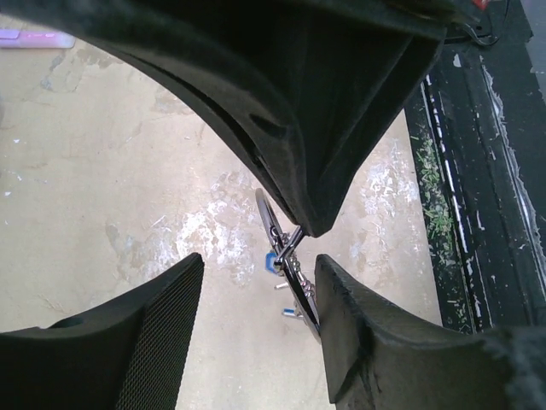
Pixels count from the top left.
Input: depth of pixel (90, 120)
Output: approximately 0.415 meters
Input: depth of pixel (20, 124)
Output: approximately 0.425 meters
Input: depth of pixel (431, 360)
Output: approximately 0.047 meters
